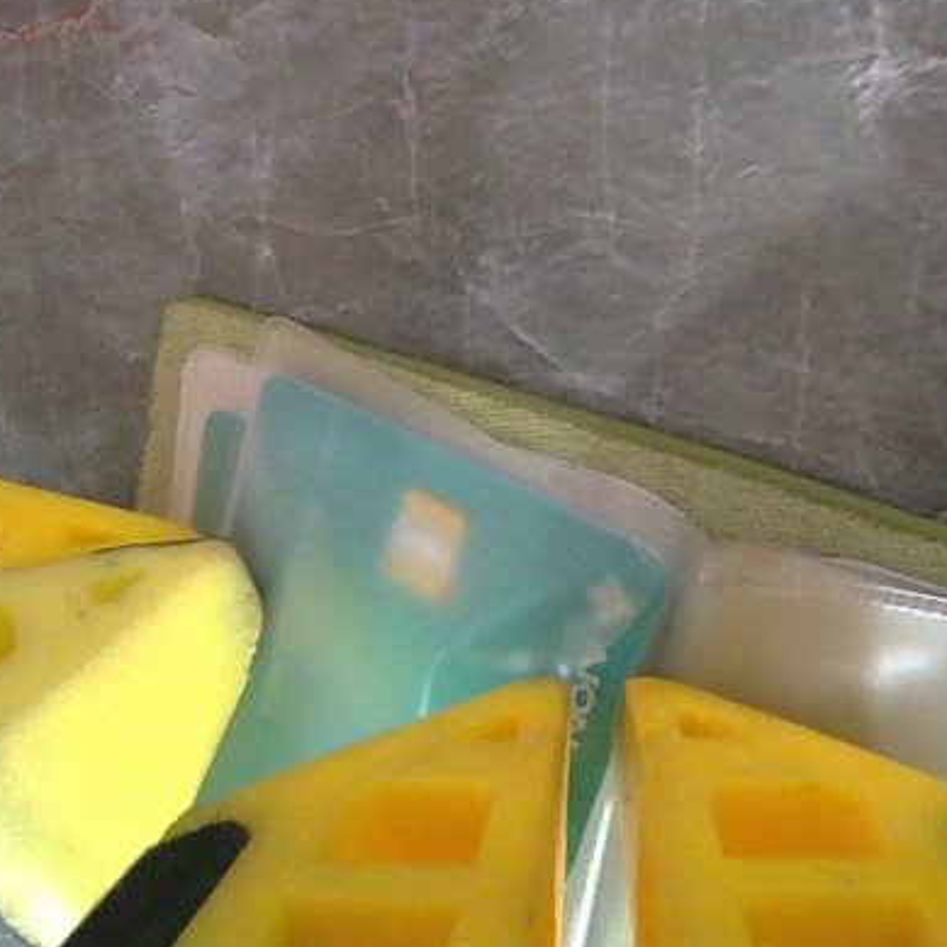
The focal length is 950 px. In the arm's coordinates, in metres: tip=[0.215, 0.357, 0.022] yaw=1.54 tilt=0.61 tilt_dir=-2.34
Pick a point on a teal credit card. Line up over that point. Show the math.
Teal credit card: at (427, 580)
Where the gripper would land: (600, 722)
Gap right in the image ≈ -0.020 m
Gap up in the image ≈ 0.012 m
Image right, in the arm's axes = (cos(yaw), sin(yaw)) = (cos(1.54), sin(1.54)) = (0.031, 1.000)
Image up, in the arm's axes = (-sin(yaw), cos(yaw)) = (-1.000, 0.031)
Move = gap right × image right + gap up × image up = -0.020 × (0.031, 1.000) + 0.012 × (-1.000, 0.031) = (-0.013, -0.020) m
New position = tip + move = (0.215, 0.357) + (-0.013, -0.020) = (0.202, 0.337) m
Distance to move = √((-0.013)² + (-0.020)²) = 0.024 m
Lined up before the move (within 0.02 m)? 0.024 ≥ 0.02, so no
